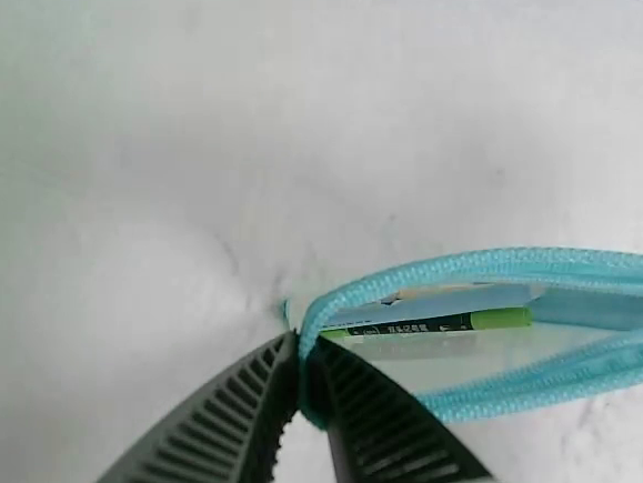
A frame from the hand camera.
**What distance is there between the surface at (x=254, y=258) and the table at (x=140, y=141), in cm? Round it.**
That's roughly 10 cm.

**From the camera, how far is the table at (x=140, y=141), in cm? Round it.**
I'd estimate 29 cm.

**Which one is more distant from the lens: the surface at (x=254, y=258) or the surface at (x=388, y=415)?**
The more distant is the surface at (x=254, y=258).

